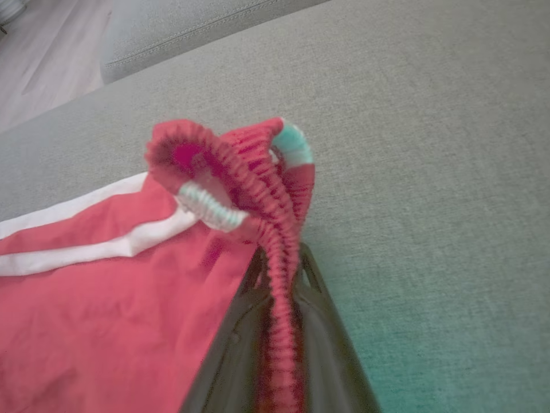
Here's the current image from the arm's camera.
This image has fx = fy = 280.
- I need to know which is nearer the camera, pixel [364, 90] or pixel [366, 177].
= pixel [366, 177]
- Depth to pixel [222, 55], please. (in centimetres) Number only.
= 28.9
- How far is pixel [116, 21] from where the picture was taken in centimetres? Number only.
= 50.8
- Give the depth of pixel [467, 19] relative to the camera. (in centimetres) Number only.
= 22.0
